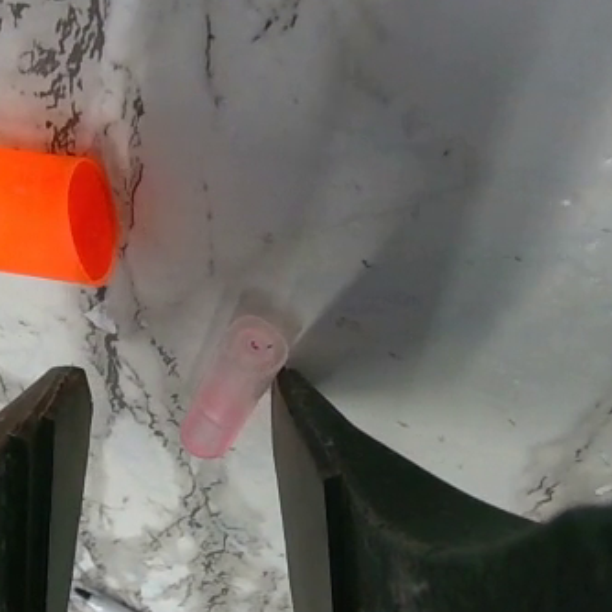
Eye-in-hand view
Splitting the image down the middle and listing items per half, on which half's list, left or right, does the orange cap at (22, 213) appear?
A. left B. right
=> A. left
Which side of the image centre is crowded by the orange cap at (22, 213), right or left?
A. right B. left
=> B. left
